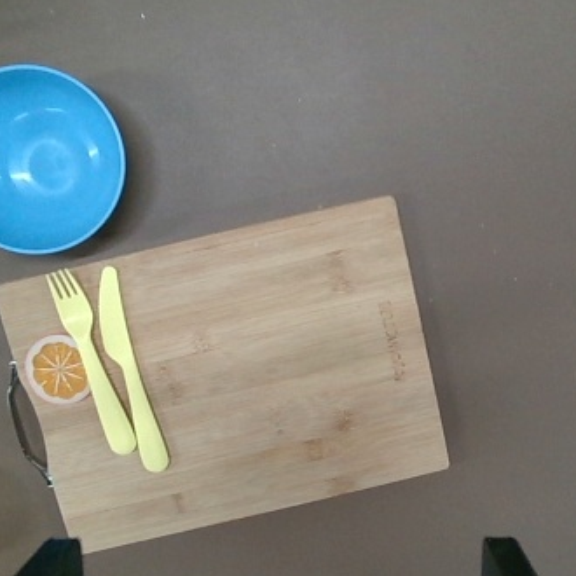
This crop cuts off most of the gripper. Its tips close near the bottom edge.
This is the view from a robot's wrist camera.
Prompt: Is the orange near (54,376) within a radius of 70 centimetres around the gripper fingertips? Answer yes or no.
Response: yes

Prompt: Along the gripper's pointing direction, how far is the fingertip plane from the rectangular wooden cutting board near (276,332), in centimeters? No need to be exact.
Response: roughly 39 centimetres

Prompt: Say whether the arm needs to shift left or right to align with the rectangular wooden cutting board near (276,332).
Response: left

